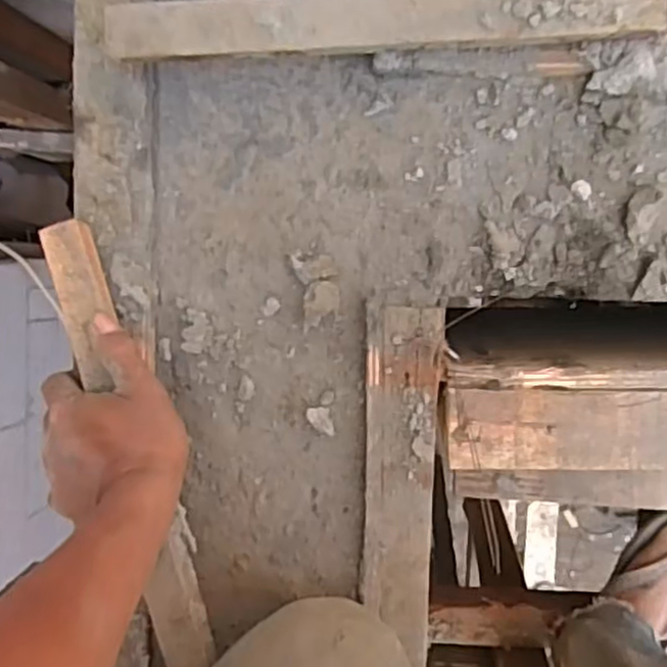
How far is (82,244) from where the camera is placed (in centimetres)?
47.8

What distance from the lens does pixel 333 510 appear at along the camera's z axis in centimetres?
51.8

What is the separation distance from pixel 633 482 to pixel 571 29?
0.60m

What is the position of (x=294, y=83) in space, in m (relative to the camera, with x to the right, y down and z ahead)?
(-0.026, -0.173, 0.495)

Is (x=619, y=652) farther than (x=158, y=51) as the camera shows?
Yes

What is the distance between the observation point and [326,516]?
0.52 metres

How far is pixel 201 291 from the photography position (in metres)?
0.51

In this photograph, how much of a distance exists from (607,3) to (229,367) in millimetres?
341

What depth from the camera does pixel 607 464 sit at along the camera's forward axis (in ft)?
1.57

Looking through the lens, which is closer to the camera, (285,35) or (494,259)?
(285,35)

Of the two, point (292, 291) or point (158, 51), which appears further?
point (292, 291)

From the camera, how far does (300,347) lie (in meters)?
0.51

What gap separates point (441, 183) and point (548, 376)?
0.15 metres

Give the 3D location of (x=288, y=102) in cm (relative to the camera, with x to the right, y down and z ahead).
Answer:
(-3.1, -16.0, 49.7)

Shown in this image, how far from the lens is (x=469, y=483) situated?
35.00 inches

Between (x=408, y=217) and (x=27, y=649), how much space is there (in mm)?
336

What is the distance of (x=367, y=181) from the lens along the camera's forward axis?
49.3cm

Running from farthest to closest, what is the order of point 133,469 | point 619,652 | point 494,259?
point 619,652 > point 494,259 > point 133,469

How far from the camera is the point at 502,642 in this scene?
91.5 centimetres

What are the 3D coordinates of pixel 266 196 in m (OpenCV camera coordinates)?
(-0.046, -0.096, 0.502)

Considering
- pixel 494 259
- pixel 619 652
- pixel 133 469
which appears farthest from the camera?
pixel 619 652

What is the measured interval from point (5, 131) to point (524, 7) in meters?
0.70

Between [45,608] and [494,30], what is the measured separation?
39.7 centimetres
